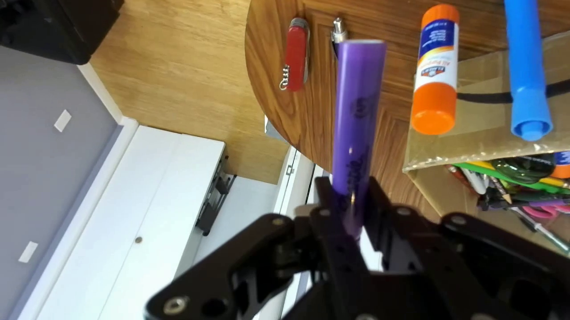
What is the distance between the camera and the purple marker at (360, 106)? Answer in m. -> Approximately 0.124 metres.
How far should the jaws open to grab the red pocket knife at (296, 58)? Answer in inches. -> Best guess: 0.9 inches.
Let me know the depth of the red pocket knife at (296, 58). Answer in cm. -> Looks like 31.9 centimetres.
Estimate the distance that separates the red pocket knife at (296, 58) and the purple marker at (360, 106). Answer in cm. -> Roughly 21.2 centimetres in a straight line.
